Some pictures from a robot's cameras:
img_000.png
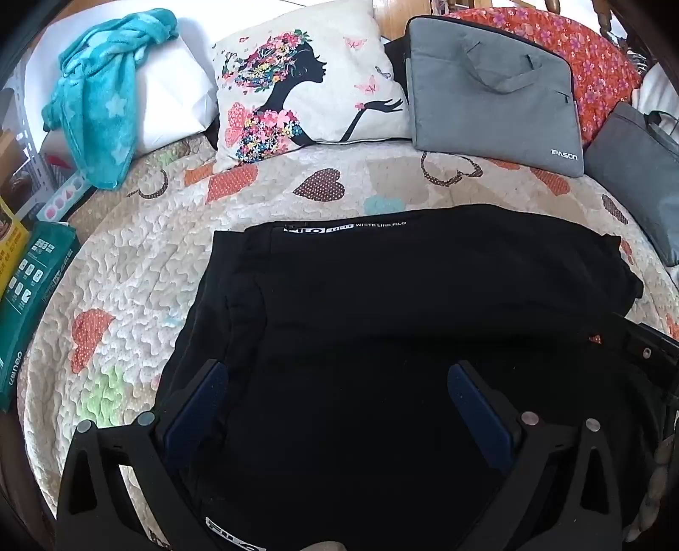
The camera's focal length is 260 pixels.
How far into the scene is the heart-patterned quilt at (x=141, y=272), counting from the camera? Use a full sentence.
From the lens, the heart-patterned quilt at (x=141, y=272) is about 266 mm away.
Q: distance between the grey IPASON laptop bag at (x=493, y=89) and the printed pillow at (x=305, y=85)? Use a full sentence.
The actual distance between the grey IPASON laptop bag at (x=493, y=89) and the printed pillow at (x=305, y=85) is close to 323 mm.
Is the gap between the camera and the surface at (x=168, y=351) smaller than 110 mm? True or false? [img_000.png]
false
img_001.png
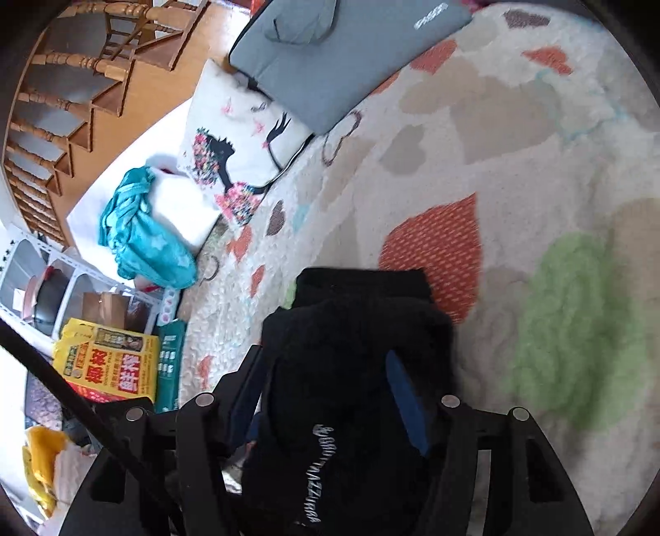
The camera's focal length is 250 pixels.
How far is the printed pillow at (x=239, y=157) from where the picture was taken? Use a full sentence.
Looking through the camera, the printed pillow at (x=239, y=157) is about 476 mm away.
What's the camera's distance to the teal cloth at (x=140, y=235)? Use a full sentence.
Relative to the camera, the teal cloth at (x=140, y=235) sits at a depth of 640 mm.
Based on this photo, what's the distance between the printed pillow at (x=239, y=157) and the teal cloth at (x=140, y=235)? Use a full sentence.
Between the printed pillow at (x=239, y=157) and the teal cloth at (x=140, y=235), the distance is 451 mm.
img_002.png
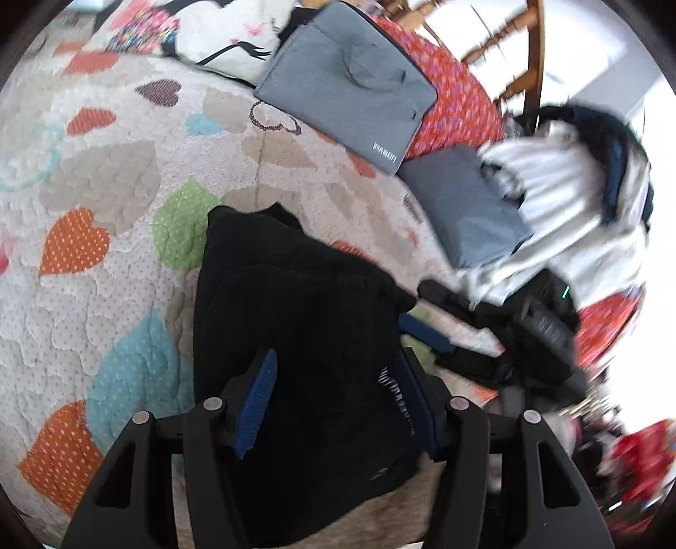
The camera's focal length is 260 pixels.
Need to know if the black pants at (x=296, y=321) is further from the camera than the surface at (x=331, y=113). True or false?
false
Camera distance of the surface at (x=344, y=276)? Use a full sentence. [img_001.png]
The depth of the surface at (x=344, y=276) is 206 mm.
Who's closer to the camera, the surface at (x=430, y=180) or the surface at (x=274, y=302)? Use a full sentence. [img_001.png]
Comparing the surface at (x=430, y=180) and the surface at (x=274, y=302), the smaller distance from the camera belongs to the surface at (x=430, y=180).
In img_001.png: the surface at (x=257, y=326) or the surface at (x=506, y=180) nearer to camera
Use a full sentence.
In the depth comparison of the surface at (x=257, y=326) and the surface at (x=506, y=180), the closer one is the surface at (x=506, y=180).
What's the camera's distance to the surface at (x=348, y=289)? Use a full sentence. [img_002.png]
The estimated depth of the surface at (x=348, y=289) from the camera is 137 mm.
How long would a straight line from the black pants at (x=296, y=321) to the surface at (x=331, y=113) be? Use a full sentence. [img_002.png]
The distance from the black pants at (x=296, y=321) to the surface at (x=331, y=113) is 463 mm.
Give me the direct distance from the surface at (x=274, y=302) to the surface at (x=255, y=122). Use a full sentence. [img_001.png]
The straight-line distance between the surface at (x=274, y=302) and the surface at (x=255, y=122) is 364 mm.
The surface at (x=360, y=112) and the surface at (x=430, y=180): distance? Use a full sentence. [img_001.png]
Measured point to point, the surface at (x=360, y=112) and the surface at (x=430, y=180) are 235 mm apart.
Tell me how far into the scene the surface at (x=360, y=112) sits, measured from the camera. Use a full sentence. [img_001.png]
The depth of the surface at (x=360, y=112) is 326 mm.
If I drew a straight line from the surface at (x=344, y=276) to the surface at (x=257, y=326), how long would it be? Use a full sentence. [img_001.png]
The real-world distance between the surface at (x=344, y=276) and the surface at (x=257, y=326) is approximately 226 mm.
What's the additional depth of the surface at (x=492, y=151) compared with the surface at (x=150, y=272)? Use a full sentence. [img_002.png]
The depth offset of the surface at (x=492, y=151) relative to the surface at (x=150, y=272) is 487 mm.
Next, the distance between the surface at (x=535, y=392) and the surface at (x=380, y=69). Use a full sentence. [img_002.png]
The segment joining the surface at (x=535, y=392) and the surface at (x=380, y=69) has a length of 592 mm.
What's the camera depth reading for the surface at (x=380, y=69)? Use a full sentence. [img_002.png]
The camera sees the surface at (x=380, y=69) at a depth of 398 mm.
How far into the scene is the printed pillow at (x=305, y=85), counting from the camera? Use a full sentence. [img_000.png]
Measured from the camera, the printed pillow at (x=305, y=85) is 331 mm away.
